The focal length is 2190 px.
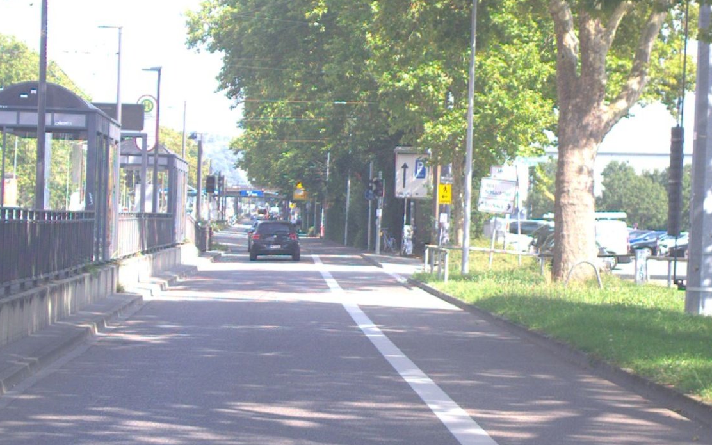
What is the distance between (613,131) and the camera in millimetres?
45918

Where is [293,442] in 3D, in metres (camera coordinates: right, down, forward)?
(-0.42, 1.46, 14.72)

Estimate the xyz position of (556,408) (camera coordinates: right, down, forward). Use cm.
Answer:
(158, 146, 1735)

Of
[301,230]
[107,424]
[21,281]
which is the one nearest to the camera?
[107,424]

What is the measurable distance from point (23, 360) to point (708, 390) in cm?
643

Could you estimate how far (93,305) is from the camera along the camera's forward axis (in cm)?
3063

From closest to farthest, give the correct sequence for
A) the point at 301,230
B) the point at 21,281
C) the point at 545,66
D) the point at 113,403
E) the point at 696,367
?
the point at 113,403, the point at 696,367, the point at 21,281, the point at 545,66, the point at 301,230

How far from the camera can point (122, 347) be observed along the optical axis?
80.2ft

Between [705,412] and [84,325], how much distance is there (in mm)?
10591

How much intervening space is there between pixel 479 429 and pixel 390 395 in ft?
9.27

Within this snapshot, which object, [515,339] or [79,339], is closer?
[79,339]

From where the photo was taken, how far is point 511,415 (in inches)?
667

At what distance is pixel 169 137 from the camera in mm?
53739

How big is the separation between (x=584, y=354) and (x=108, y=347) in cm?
529

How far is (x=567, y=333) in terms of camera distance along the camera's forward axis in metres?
26.1

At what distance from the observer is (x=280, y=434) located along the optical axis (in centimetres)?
1522

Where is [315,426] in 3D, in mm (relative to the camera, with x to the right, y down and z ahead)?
(-287, 1442, 15562)

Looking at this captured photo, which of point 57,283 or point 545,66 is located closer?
point 57,283

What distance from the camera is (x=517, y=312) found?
32004mm

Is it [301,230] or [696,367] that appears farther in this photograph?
[301,230]

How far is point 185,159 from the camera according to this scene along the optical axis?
60.8 m

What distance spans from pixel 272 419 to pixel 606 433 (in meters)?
2.46

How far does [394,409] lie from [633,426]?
1.97m
